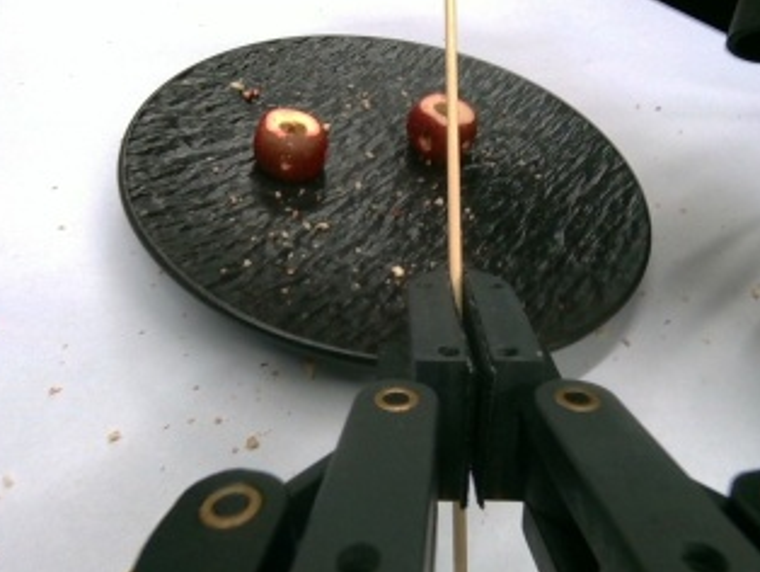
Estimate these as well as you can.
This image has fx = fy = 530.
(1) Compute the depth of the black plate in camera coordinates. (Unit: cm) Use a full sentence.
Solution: Seen from the camera, the black plate lies at a depth of 18.1 cm.
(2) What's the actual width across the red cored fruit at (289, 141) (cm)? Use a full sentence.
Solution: The red cored fruit at (289, 141) measures 2.8 cm across.
